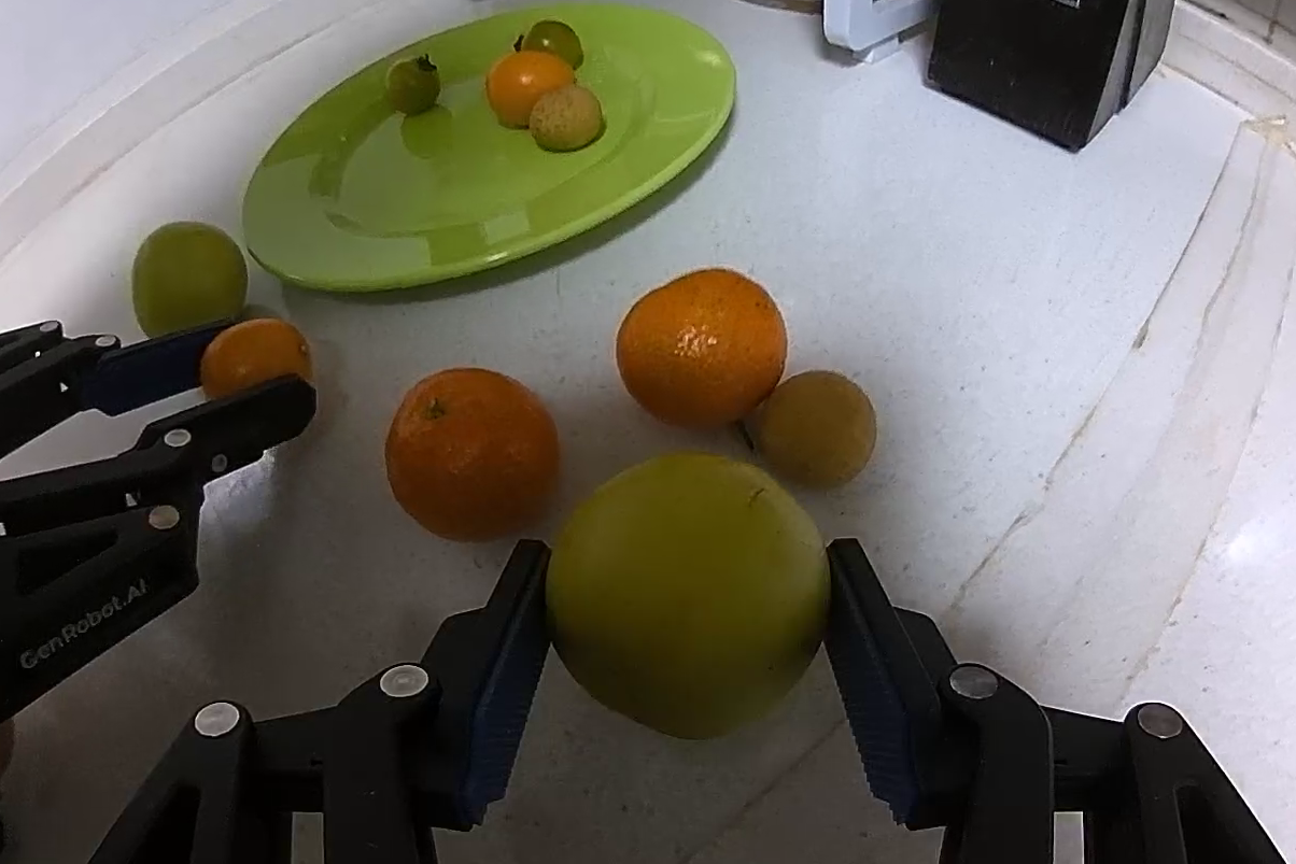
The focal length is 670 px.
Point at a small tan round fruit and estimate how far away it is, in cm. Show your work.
Pixel: (812, 429)
Endpoints: (773, 392), (862, 468)
Span in pixels = √((862 − 773)² + (468 − 392)²) = 117 px
True span ≈ 2.7 cm
Depth = focal length × true span / span in pixels = 670 × 2.7 / 117 = 15.5 cm
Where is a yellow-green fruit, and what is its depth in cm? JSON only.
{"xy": [686, 584], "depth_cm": 9.2}
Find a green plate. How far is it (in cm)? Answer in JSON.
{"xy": [363, 196], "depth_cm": 25.0}
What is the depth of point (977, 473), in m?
0.156
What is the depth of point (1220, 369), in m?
0.166
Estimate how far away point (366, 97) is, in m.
0.294
